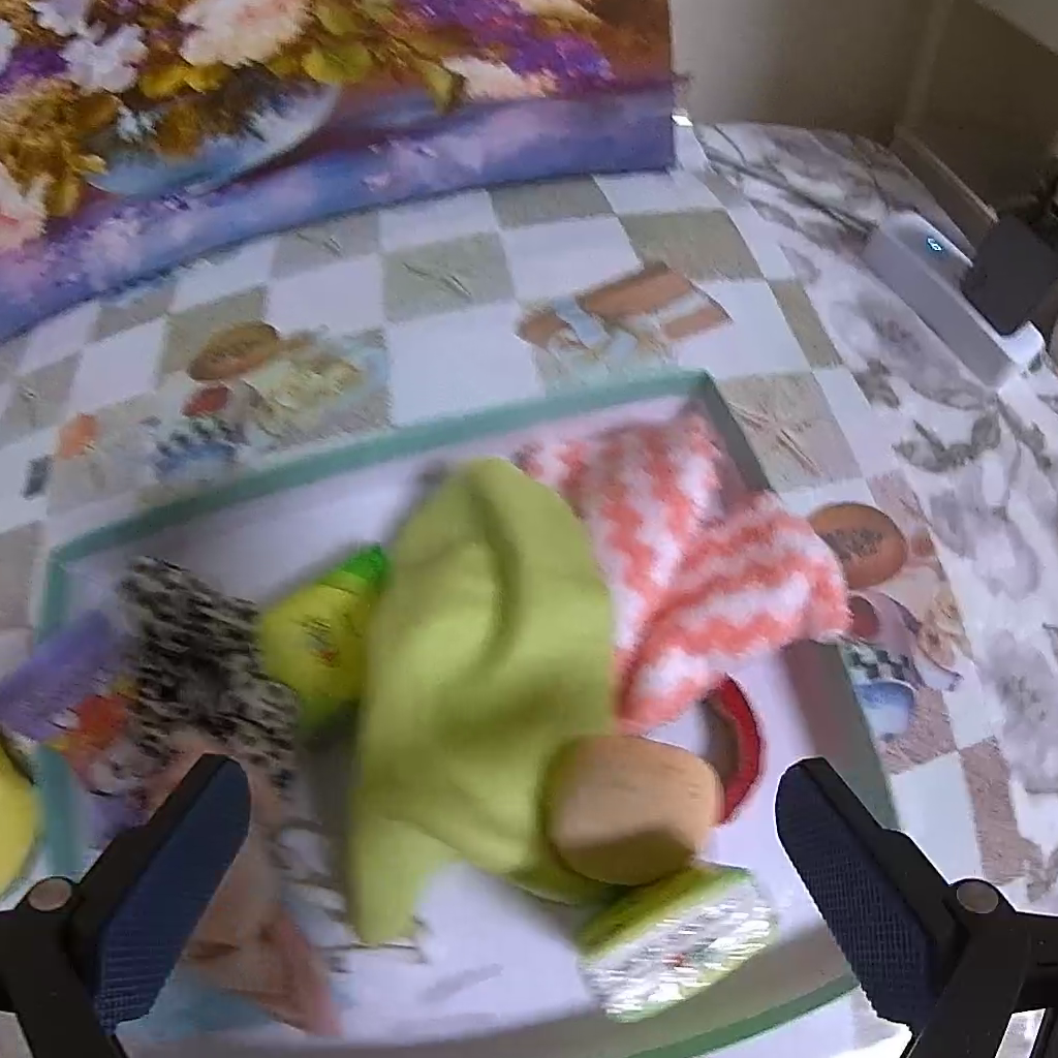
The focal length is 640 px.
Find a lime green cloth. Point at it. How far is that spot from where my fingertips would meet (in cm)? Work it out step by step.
Where the fingertips would meet: pixel (512, 747), depth ≈ 12.9 cm
Lime green cloth: pixel (487, 645), depth ≈ 17.7 cm
Forward = object depth − fingertip depth = 17.7 − 12.9 = 4.8 cm
Right of the fingertips ≈ -0.7 cm
Down from the fingertips ≈ -1.6 cm
Straight-line distance = √(forward² + right² + down²) = √(4.8² + (-0.7)² + (-1.6)²) = 5.1 cm
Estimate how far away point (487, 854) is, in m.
0.168
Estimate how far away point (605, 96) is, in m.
0.294
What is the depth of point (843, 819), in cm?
8.1
